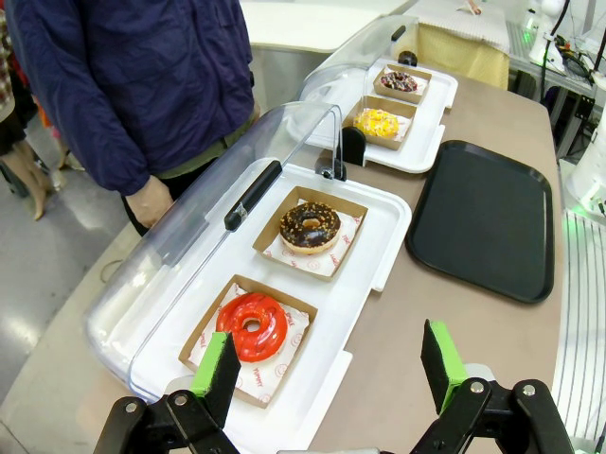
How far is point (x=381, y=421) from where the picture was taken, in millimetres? Maybe 364 millimetres.
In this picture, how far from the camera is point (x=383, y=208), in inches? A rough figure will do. Point (x=383, y=208) sits about 22 inches away.
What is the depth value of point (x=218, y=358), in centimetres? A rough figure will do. I'd estimate 12 centimetres.
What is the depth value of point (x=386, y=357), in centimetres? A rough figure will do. Maybe 41 centimetres.
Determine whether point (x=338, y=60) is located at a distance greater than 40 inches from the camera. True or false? false
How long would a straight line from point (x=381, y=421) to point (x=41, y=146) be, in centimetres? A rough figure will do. About 338 centimetres apart.
